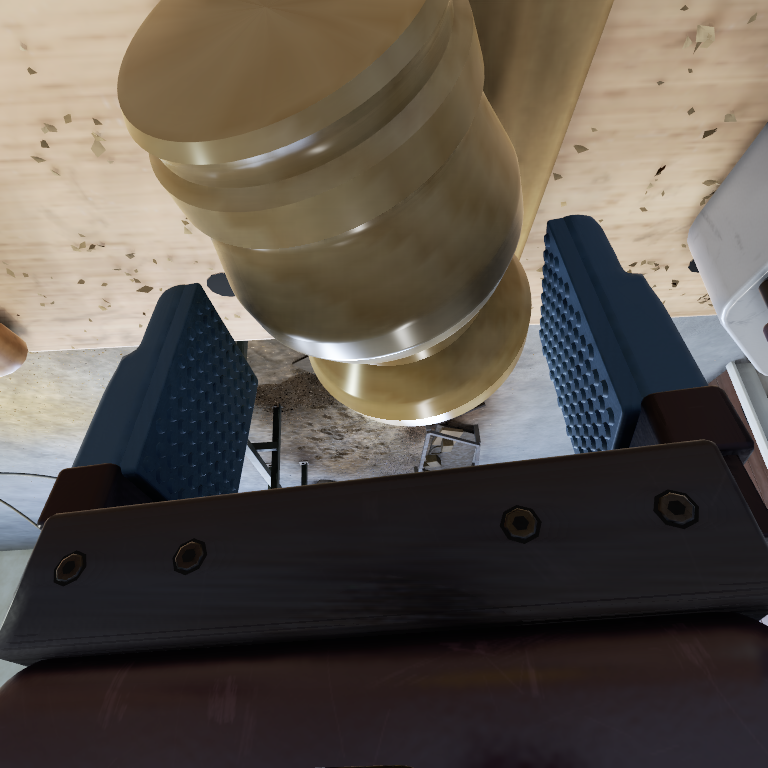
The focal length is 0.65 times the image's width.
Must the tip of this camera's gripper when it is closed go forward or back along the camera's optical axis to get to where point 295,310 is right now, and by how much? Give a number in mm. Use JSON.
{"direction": "back", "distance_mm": 19}

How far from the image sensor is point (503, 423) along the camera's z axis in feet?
9.57

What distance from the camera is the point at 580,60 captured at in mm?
141

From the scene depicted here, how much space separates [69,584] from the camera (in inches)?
2.69

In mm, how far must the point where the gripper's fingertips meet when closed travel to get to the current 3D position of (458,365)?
33

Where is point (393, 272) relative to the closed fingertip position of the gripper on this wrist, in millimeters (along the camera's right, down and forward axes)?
(3, -4, -28)

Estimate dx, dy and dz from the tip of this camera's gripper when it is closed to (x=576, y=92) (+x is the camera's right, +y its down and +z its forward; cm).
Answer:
(5.8, -6.7, 1.9)

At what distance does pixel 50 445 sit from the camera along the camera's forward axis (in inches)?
109.59

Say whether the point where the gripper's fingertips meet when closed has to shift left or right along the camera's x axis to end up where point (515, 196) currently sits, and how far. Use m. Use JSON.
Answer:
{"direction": "right", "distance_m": 0.030}

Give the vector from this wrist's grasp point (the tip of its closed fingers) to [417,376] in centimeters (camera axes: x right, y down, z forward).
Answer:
(1.1, 1.6, 2.1)

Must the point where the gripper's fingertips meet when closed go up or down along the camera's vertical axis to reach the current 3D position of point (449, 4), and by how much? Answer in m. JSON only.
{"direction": "up", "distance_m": 0.044}

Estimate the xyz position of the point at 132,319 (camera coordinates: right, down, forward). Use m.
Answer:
(-0.133, -0.034, 0.269)

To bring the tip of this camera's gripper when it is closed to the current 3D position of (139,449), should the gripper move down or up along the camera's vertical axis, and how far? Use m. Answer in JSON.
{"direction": "down", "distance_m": 0.030}

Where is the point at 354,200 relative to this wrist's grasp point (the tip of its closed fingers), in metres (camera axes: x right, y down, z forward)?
(-0.004, -0.012, -0.044)

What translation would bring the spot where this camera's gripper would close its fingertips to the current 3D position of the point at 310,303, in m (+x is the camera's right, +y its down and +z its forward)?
(-0.015, 0.001, -0.022)

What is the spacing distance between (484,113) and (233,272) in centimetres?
6.3

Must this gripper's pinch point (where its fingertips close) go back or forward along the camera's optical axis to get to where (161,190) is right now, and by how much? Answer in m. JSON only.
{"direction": "forward", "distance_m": 0.064}

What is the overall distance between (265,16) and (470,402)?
10.9 cm

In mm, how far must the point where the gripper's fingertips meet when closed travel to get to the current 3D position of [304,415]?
2518

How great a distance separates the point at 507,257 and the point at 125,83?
0.276 feet
